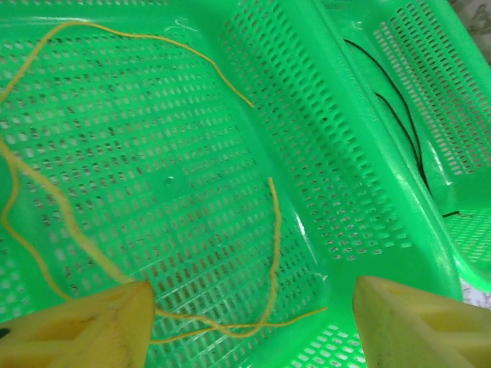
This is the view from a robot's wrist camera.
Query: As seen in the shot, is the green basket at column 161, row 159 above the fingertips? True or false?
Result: true
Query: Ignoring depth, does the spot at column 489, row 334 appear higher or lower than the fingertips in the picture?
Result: lower
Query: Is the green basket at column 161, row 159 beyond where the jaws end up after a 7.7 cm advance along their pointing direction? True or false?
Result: true
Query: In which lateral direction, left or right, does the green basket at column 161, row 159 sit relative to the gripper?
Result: left
